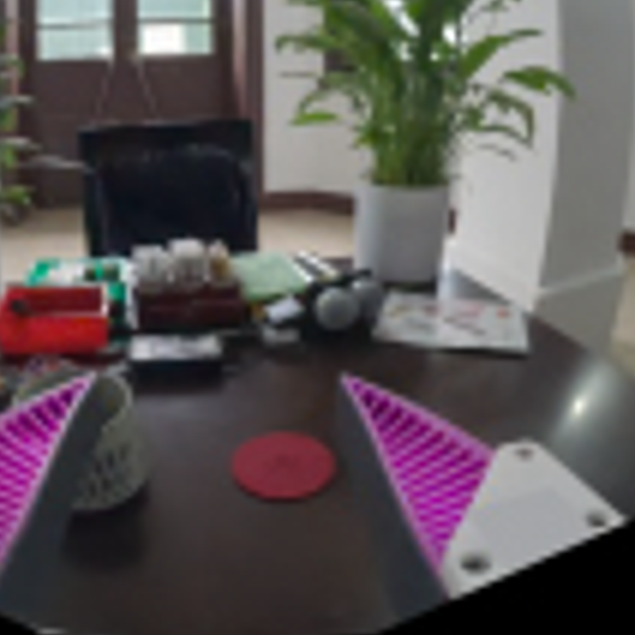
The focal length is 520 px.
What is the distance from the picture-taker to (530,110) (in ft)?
2.526

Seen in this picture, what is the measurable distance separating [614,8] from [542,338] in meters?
1.184

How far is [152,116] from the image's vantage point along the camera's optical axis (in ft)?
11.704

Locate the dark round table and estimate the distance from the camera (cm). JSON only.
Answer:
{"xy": [212, 542], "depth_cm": 38.4}

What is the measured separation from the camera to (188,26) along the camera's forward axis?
333.7 centimetres

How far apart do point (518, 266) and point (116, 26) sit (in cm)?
327.8

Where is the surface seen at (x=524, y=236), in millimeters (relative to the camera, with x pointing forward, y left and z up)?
(1451, -616, 201)

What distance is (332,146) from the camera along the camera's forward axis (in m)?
3.663

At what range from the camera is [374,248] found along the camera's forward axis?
2.712 feet

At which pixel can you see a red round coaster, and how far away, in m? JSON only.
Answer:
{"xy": [284, 464], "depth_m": 0.463}

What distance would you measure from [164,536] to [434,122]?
668 millimetres

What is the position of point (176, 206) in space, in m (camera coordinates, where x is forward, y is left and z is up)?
(1.139, 0.318, 0.247)

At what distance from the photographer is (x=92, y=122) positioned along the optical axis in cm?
344.1

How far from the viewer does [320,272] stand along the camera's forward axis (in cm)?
78.7

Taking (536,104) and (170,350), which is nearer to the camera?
(170,350)

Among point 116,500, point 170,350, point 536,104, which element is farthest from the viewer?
point 536,104

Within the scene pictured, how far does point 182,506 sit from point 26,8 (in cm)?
390.1

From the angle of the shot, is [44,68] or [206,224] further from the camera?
[44,68]

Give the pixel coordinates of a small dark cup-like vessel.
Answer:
[98,452]

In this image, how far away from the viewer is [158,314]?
2.176ft
